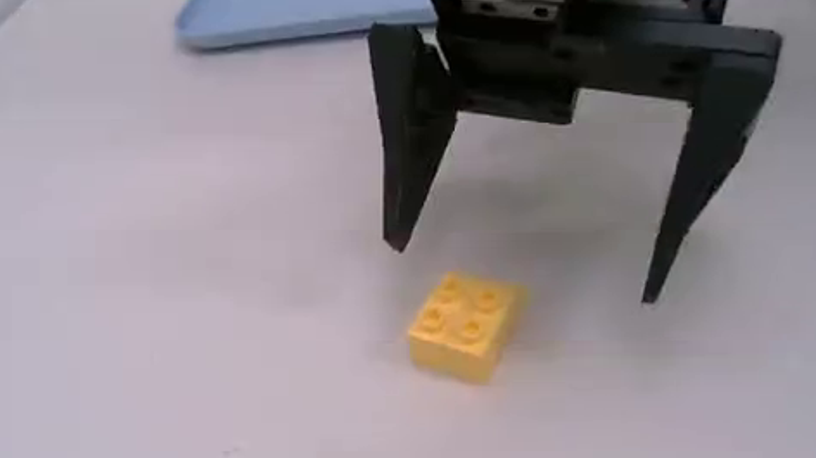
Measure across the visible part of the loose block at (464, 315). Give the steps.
Physical size ≈ 4.0 cm
Opposite edges: (444, 373), (478, 279)
Size in pixels = √((478 − 444)² + (373 − 279)²) = 100 px
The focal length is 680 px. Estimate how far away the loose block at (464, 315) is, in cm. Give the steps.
Depth = focal length × physical size / size in pixels = 680 × 4.0 / 100 = 27.2 cm
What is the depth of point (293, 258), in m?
0.328
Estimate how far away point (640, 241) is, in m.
0.306
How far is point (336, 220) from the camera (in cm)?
34.3
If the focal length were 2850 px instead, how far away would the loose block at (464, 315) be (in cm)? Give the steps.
Depth = focal length × physical size / size in pixels = 2850 × 4.0 / 100 = 114.0 cm
